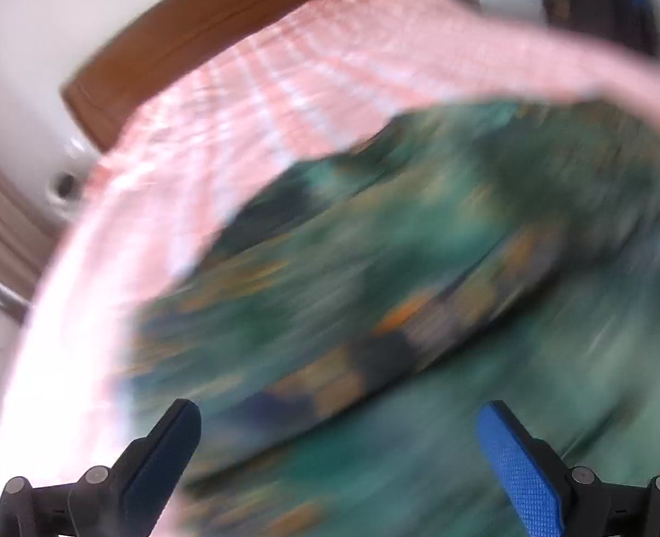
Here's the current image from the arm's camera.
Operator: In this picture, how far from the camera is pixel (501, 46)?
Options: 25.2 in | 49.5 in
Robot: 25.2 in
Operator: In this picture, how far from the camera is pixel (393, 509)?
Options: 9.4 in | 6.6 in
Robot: 6.6 in
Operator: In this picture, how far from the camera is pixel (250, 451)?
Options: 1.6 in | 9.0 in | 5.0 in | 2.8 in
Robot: 9.0 in
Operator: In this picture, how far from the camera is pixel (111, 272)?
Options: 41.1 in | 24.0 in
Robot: 24.0 in
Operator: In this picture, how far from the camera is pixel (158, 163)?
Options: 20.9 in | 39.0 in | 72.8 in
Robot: 39.0 in
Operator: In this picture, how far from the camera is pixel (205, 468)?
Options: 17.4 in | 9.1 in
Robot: 9.1 in
